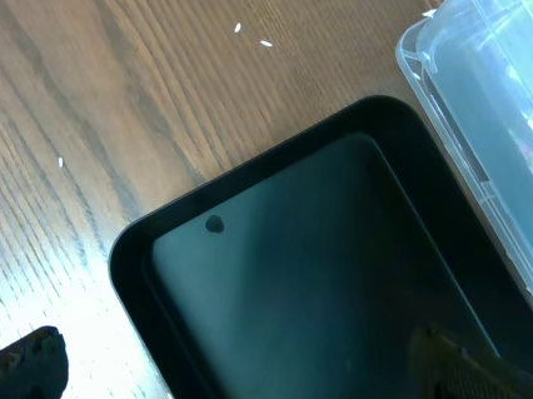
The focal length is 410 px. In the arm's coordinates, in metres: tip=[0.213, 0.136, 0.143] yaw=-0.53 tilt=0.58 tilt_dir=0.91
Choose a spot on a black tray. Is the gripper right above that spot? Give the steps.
Black tray: pixel (323, 253)
Going straight down, the gripper lands at: (212, 288)
Error right in the picture ≈ 0.069 m
Error up in the picture ≈ 0.022 m
Picture right, in the arm's axes = (cos(yaw), sin(yaw)) = (cos(-0.53), sin(-0.53)) = (0.863, -0.506)
Picture up, in the arm's axes = (-sin(yaw), cos(yaw)) = (0.506, 0.863)
Move = error right × picture right + error up × picture up = 0.069 × (0.863, -0.506) + 0.022 × (0.506, 0.863) = (0.071, -0.016) m
Goal = tip + move = (0.213, 0.136) + (0.071, -0.016) = (0.284, 0.120) m
Distance to move = √(0.071² + (-0.016)²) = 0.073 m
Lined up (within 0.02 m)? 0.073 ≥ 0.02, so no
